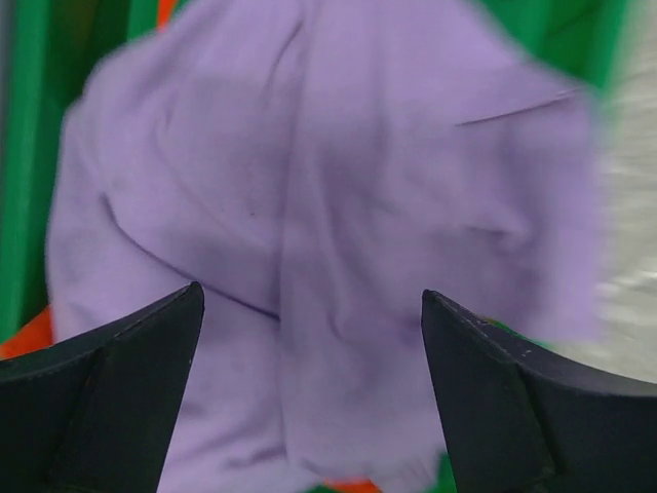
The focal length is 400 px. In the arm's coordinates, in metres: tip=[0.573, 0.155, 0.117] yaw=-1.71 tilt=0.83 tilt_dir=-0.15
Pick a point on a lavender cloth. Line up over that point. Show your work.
Lavender cloth: at (324, 159)
Spot straight below the gripper: (314, 279)
Gap right in the picture ≈ 0.005 m
Gap up in the picture ≈ 0.057 m
Picture right, in the arm's axes = (cos(yaw), sin(yaw)) = (cos(-1.71), sin(-1.71)) = (-0.139, -0.990)
Picture up, in the arm's axes = (-sin(yaw), cos(yaw)) = (0.990, -0.139)
Move = gap right × picture right + gap up × picture up = 0.005 × (-0.139, -0.990) + 0.057 × (0.990, -0.139) = (0.056, -0.013) m
Goal = tip + move = (0.573, 0.155) + (0.056, -0.013) = (0.629, 0.142) m
Length of the move = √(0.056² + (-0.013)²) = 0.057 m
Already lined up (within 0.02 m)? 0.057 ≥ 0.02, so no
